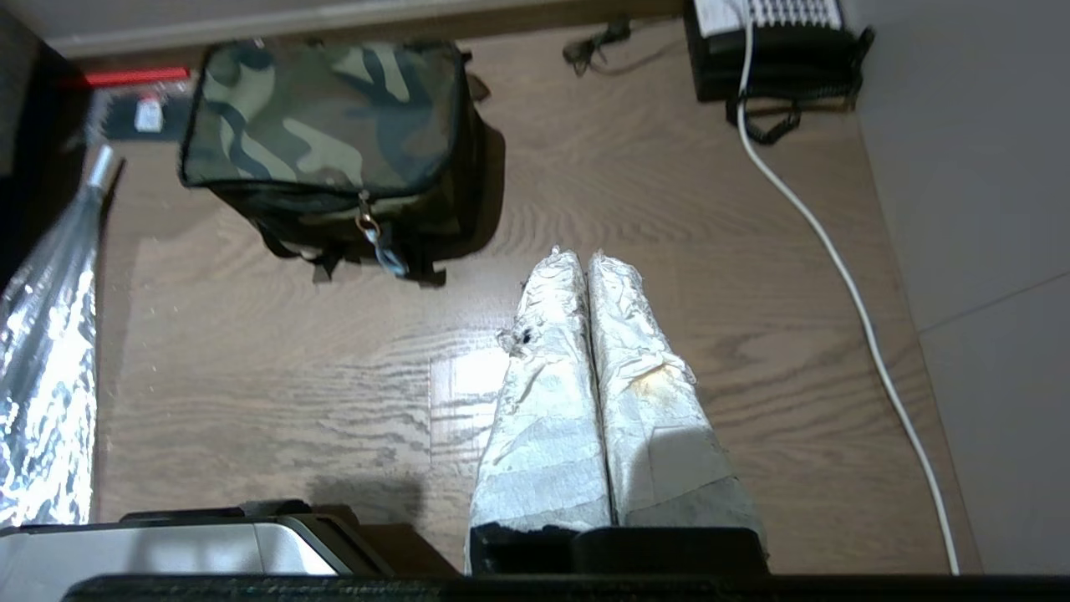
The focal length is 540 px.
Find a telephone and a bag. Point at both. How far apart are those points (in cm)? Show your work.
Telephone: at (807, 51), depth ≈ 69.6 cm
Bag: at (332, 143), depth ≈ 59.1 cm
Gap across the image ≈ 59.7 cm
Depth gap = 69.6 − 59.1 = 10.5 cm
Total distance = √(gap across the image² + depth gap²) = √(59.7² + 10.5²) = 60.6 cm
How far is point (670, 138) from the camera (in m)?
0.752
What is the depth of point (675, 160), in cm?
74.3
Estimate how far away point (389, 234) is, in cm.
61.0
